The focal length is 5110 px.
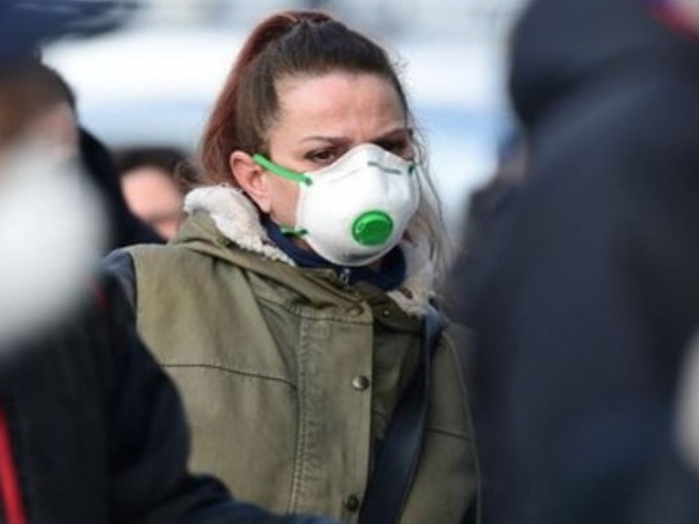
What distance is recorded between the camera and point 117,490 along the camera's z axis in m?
5.72

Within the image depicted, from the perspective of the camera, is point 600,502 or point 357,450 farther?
point 357,450

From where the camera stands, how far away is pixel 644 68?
4.48m

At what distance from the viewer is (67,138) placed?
724 cm

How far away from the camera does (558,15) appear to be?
4.64 m

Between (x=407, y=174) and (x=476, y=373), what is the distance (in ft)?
14.6

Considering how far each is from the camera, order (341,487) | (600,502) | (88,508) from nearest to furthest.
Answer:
(600,502) → (88,508) → (341,487)

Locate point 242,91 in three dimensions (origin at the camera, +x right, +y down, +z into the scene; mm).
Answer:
(-202, -322, 9660)

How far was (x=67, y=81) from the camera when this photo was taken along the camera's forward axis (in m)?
11.2

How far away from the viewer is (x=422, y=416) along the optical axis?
29.5 feet

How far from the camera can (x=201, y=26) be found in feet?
95.3

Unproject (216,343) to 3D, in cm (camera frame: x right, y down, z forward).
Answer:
(-23, 14, 886)

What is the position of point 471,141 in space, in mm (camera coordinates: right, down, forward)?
(583, -576, 24509)

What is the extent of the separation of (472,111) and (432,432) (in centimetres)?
1700

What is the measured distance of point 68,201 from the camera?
4746 mm

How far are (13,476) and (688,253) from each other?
115cm

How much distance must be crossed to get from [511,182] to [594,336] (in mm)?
1147

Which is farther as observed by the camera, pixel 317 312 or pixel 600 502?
pixel 317 312

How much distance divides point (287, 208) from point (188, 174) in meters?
1.14

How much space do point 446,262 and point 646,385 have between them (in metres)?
5.40

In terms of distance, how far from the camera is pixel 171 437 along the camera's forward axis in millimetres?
5945

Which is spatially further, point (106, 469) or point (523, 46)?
point (106, 469)

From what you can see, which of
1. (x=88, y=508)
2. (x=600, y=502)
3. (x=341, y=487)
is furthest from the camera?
(x=341, y=487)
